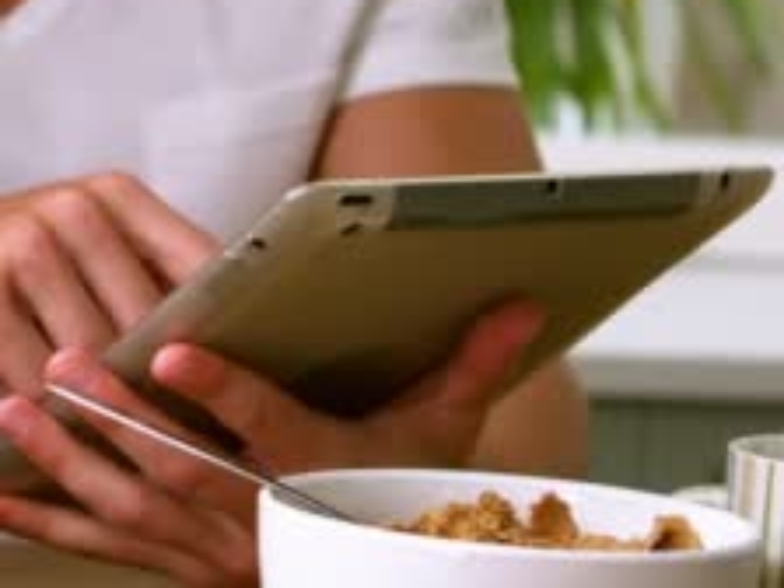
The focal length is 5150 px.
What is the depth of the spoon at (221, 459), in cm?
163.2
